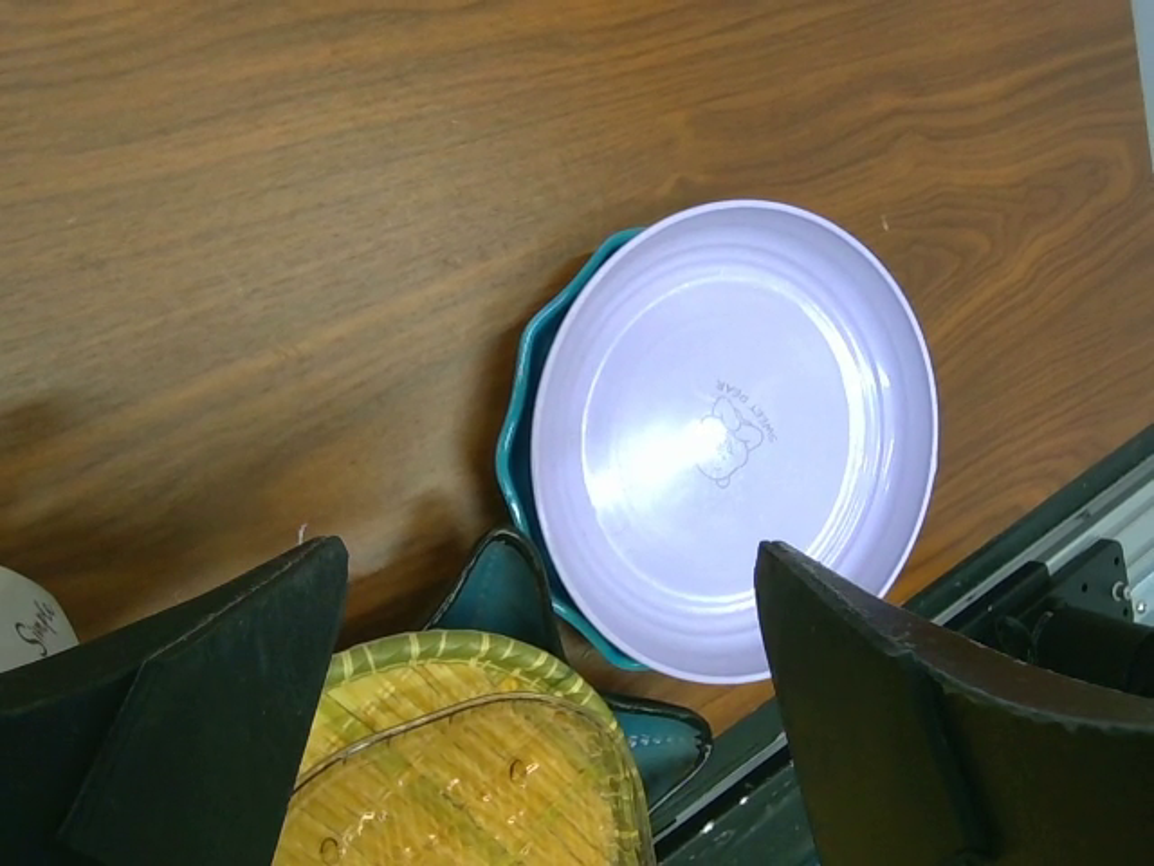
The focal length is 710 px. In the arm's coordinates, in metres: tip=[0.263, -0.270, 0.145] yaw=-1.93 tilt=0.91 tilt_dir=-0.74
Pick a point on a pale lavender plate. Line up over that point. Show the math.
Pale lavender plate: at (734, 396)
Spot straight below the gripper: (411, 496)
Offset right in the picture ≈ 0.137 m
Offset up in the picture ≈ 0.041 m
Picture right, in the arm's axes = (cos(yaw), sin(yaw)) = (cos(-1.93), sin(-1.93)) = (-0.352, -0.936)
Picture up, in the arm's axes = (-sin(yaw), cos(yaw)) = (0.936, -0.352)
Move = offset right × picture right + offset up × picture up = 0.137 × (-0.352, -0.936) + 0.041 × (0.936, -0.352) = (-0.010, -0.143) m
New position = tip + move = (0.263, -0.270) + (-0.010, -0.143) = (0.253, -0.413) m
Length of the move = √((-0.010)² + (-0.143)²) = 0.143 m
Lined up before the move (within 0.02 m)? 0.143 ≥ 0.02, so no
